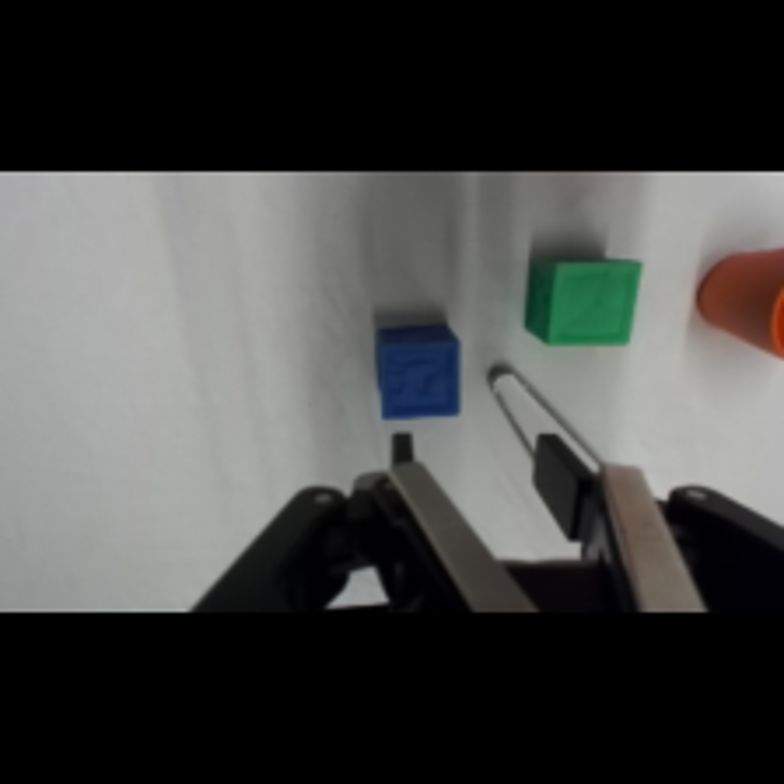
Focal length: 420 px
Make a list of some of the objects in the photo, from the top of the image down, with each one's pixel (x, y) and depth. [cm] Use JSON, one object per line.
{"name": "orange cup", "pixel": [743, 295], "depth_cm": 27.9}
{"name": "green cube block", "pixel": [589, 302], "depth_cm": 27.8}
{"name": "blue cube block", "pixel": [418, 369], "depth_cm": 28.8}

